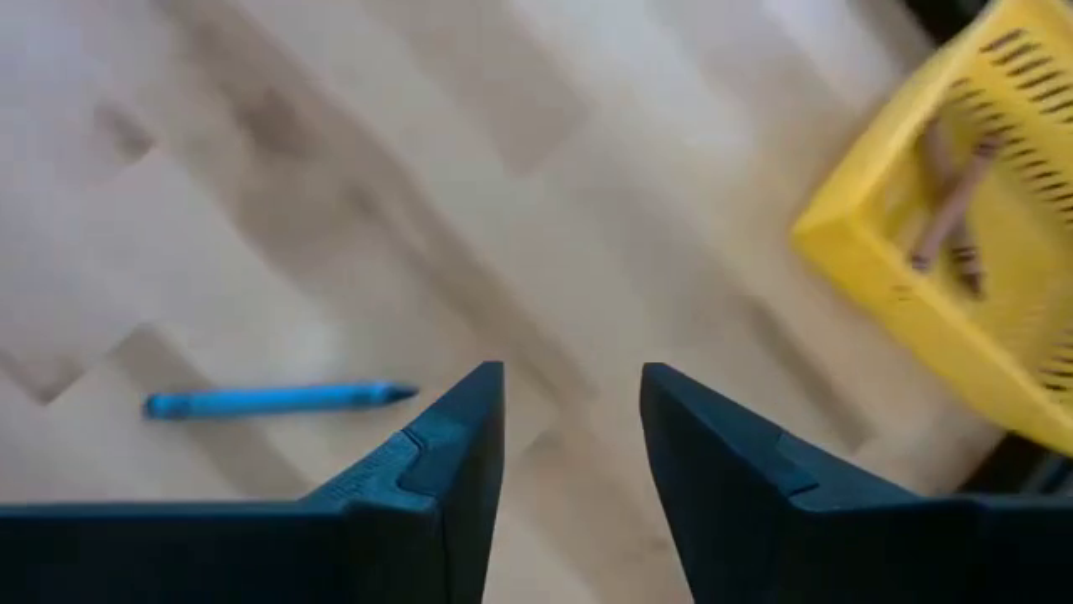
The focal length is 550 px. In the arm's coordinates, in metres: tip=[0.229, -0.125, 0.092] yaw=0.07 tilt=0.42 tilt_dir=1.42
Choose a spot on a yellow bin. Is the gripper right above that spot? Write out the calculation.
Yellow bin: at (993, 83)
Spot straight below the gripper: (539, 362)
Gap right in the picture ≈ 0.181 m
Gap up in the picture ≈ 0.112 m
Picture right, in the arm's axes = (cos(yaw), sin(yaw)) = (cos(0.07), sin(0.07)) = (0.998, 0.070)
Picture up, in the arm's axes = (-sin(yaw), cos(yaw)) = (-0.070, 0.998)
Move = gap right × picture right + gap up × picture up = 0.181 × (0.998, 0.070) + 0.112 × (-0.070, 0.998) = (0.173, 0.124) m
Goal = tip + move = (0.229, -0.125) + (0.173, 0.124) = (0.402, -0.001) m
Distance to move = √(0.173² + 0.124²) = 0.213 m
Lined up (within 0.02 m)? 0.213 ≥ 0.02, so no
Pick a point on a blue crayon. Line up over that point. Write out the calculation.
Blue crayon: at (344, 396)
Spot straight below the gripper: (539, 362)
Gap right in the picture ≈ -0.071 m
Gap up in the picture ≈ -0.011 m
Picture right, in the arm's axes = (cos(yaw), sin(yaw)) = (cos(0.07), sin(0.07)) = (0.998, 0.070)
Picture up, in the arm's axes = (-sin(yaw), cos(yaw)) = (-0.070, 0.998)
Move = gap right × picture right + gap up × picture up = -0.071 × (0.998, 0.070) + (-0.011) × (-0.070, 0.998) = (-0.070, -0.016) m
Goal = tip + move = (0.229, -0.125) + (-0.070, -0.016) = (0.159, -0.141) m
Distance to move = √((-0.070)² + (-0.016)²) = 0.072 m
Lined up already (within 0.02 m)? 0.072 ≥ 0.02, so no
